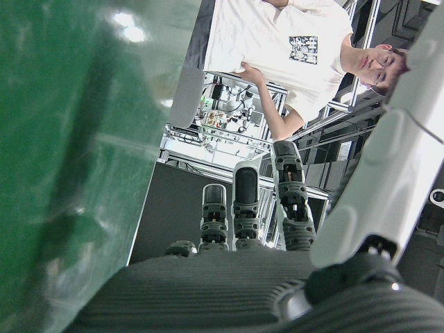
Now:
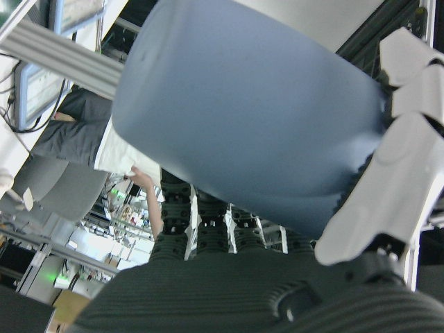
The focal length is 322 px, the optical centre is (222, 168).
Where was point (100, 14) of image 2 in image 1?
out of view
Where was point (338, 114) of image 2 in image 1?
out of view
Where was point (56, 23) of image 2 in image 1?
out of view
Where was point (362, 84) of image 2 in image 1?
out of view
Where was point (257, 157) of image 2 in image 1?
out of view
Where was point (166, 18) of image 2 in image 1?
out of view
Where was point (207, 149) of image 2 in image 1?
out of view
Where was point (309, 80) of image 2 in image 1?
out of view
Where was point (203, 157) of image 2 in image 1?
out of view
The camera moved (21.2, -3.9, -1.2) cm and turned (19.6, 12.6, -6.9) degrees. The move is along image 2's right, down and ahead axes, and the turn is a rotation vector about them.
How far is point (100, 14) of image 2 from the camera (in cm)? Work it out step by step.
Match in image 1: out of view, so can't triangulate
Estimated depth ≈ 106.0 cm
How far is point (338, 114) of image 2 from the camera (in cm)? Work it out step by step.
Match in image 1: out of view, so can't triangulate
Estimated depth ≈ 11.7 cm
